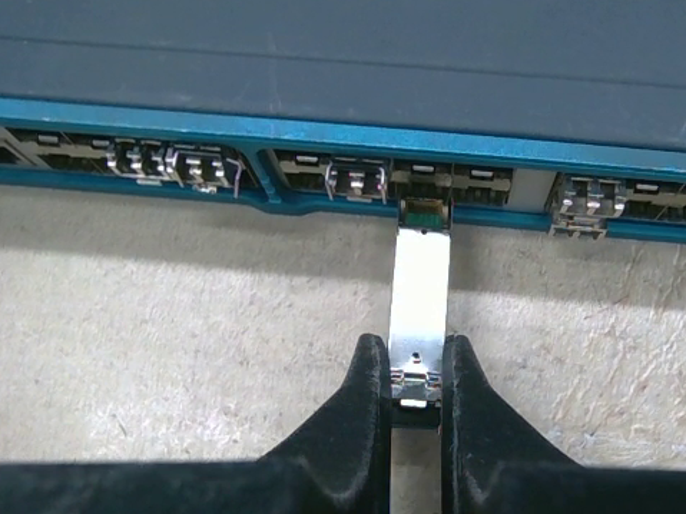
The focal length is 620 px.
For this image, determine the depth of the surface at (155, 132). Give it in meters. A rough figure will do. 0.15 m
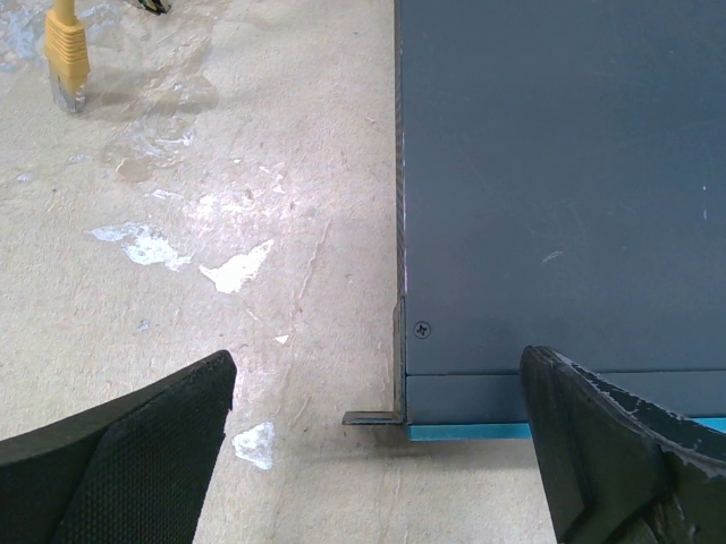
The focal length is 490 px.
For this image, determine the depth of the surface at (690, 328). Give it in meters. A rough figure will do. 0.16 m
